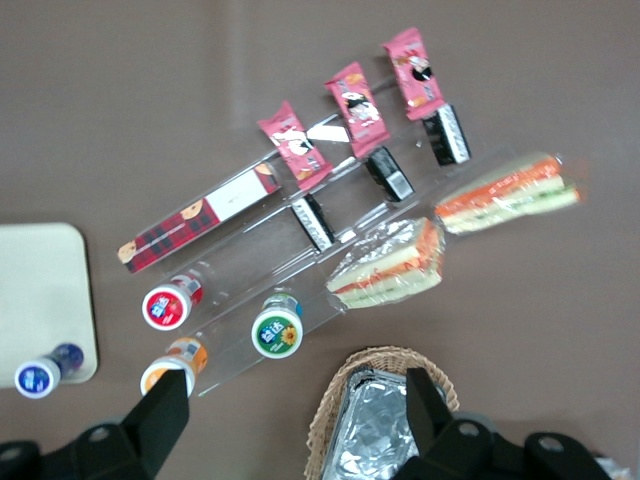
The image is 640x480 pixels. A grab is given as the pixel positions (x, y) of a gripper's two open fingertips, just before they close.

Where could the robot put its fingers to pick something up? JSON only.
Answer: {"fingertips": [[296, 232], [330, 212]]}

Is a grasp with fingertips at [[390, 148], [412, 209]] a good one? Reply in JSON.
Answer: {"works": false, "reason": "slips"}

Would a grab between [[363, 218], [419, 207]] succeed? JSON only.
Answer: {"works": false, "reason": "slips"}

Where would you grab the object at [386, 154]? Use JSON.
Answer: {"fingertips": [[359, 187], [411, 163]]}

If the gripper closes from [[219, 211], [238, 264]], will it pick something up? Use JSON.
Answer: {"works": false, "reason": "finger_hits_object"}

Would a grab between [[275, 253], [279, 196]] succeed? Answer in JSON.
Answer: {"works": false, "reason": "finger_hits_object"}

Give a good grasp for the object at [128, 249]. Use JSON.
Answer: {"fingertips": [[192, 199], [215, 235]]}

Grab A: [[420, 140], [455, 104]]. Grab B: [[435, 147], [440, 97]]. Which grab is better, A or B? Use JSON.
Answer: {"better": "A", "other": "finger_hits_object"}

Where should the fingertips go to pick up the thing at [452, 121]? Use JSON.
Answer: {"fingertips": [[422, 156], [471, 130]]}

